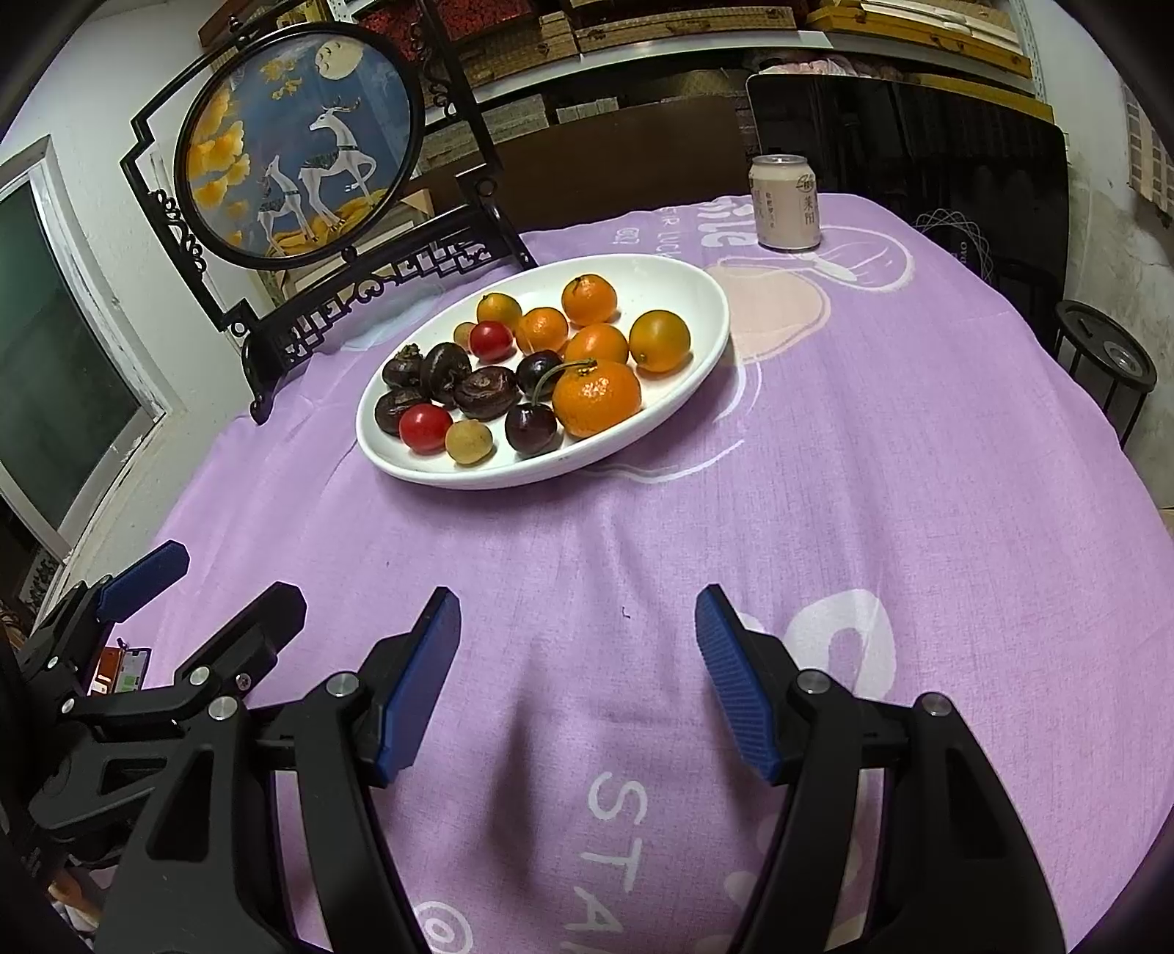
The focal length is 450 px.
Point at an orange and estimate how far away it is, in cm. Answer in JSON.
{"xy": [593, 398], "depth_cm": 21.3}
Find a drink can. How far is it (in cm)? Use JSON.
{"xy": [784, 197], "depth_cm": 31.3}
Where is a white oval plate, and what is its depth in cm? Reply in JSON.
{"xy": [646, 282], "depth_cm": 32.5}
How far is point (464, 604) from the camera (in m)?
0.197
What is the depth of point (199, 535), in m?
0.321
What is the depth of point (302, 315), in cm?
46.0
